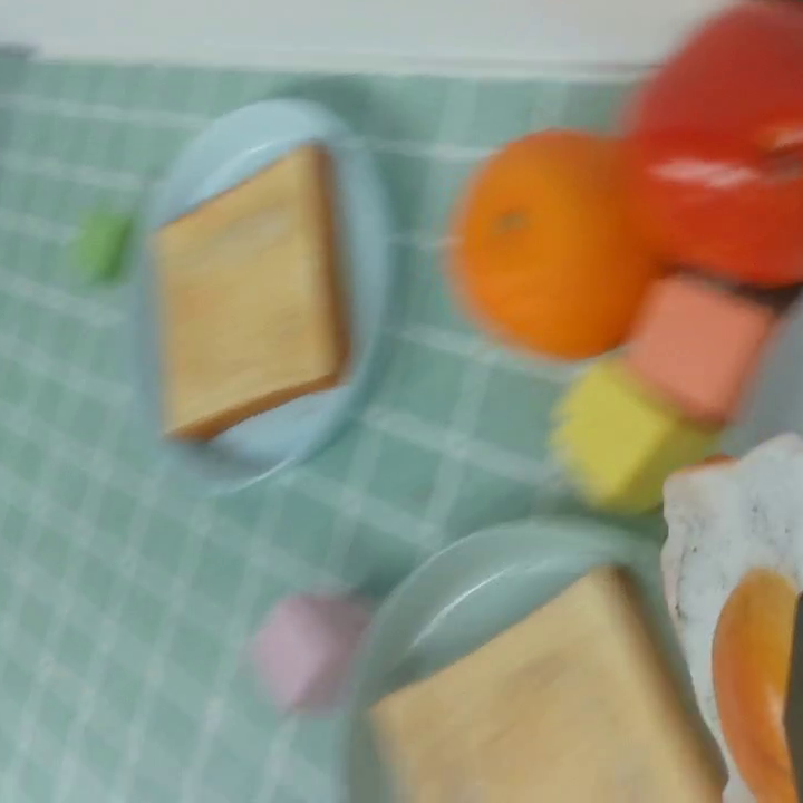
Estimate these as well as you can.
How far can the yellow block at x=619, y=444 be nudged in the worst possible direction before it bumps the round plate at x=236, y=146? 12.7 cm
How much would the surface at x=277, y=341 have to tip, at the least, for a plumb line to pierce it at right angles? 1°
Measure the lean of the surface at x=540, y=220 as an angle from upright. 84°
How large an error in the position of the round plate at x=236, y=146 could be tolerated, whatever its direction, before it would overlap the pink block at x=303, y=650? 7.4 cm
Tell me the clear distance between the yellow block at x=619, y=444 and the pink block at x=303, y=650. 12.4 cm
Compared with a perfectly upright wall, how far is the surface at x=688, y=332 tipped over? 83°
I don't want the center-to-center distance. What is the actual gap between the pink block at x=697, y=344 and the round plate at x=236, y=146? 15.0 cm
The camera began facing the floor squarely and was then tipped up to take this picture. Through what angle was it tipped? 46°
